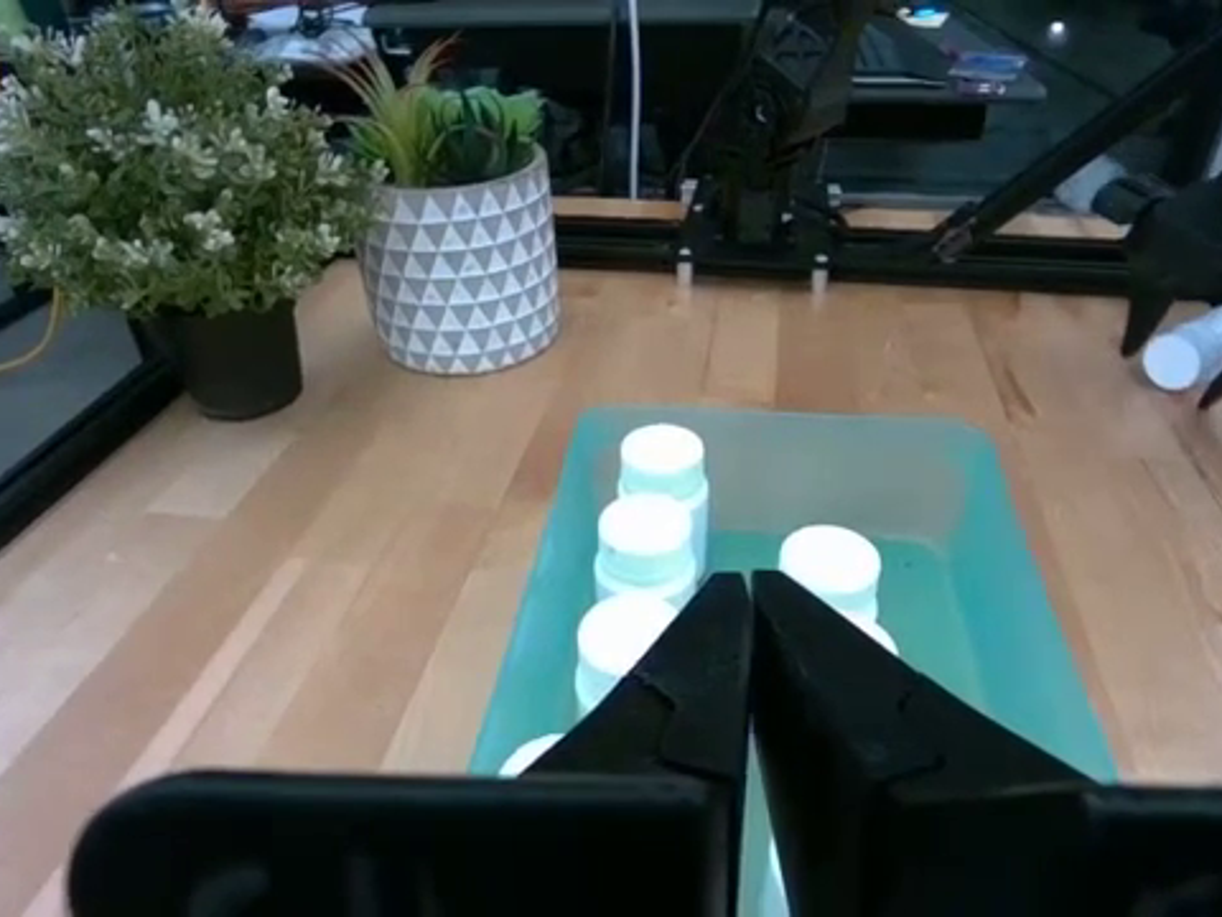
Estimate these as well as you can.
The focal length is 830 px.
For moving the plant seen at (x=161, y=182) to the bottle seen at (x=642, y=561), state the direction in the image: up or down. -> down
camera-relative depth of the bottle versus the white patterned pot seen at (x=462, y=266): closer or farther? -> closer
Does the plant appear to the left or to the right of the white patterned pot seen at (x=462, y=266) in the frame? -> left
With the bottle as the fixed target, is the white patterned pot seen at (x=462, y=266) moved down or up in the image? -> down
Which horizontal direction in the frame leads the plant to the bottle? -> right
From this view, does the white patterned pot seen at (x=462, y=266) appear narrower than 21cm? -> Yep
